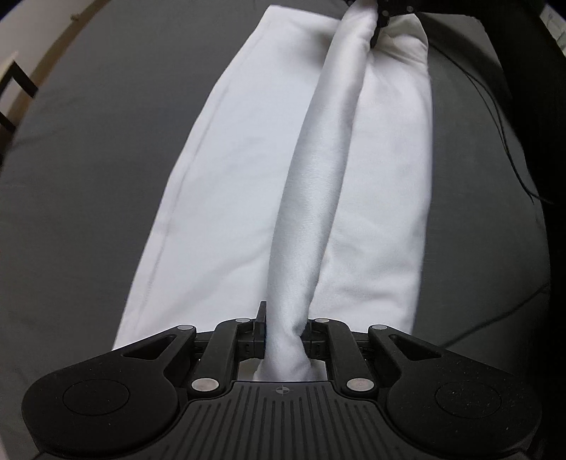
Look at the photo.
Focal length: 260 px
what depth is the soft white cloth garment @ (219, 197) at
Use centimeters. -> 21.3cm
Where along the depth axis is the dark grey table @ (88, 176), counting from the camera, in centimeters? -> 21.5cm
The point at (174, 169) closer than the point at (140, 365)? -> no
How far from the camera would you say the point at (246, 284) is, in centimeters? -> 20.0cm
